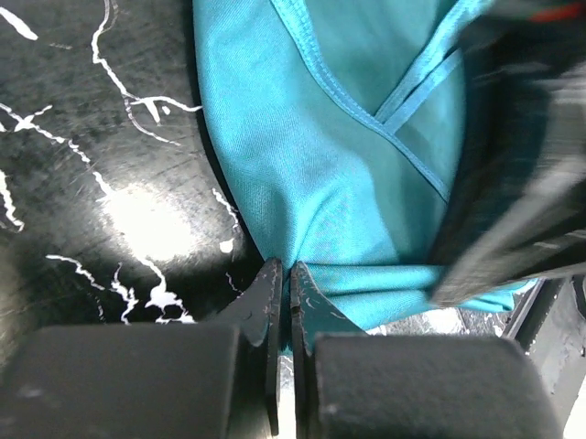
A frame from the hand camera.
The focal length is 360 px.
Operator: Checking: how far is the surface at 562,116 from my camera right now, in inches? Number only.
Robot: 4.4
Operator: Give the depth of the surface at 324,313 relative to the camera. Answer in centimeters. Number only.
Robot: 9.0
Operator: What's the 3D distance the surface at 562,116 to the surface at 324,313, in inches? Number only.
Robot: 3.9
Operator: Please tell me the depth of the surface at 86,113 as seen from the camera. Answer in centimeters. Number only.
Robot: 11.5
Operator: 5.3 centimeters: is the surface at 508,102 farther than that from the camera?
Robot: yes
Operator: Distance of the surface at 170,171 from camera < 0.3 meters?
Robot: yes
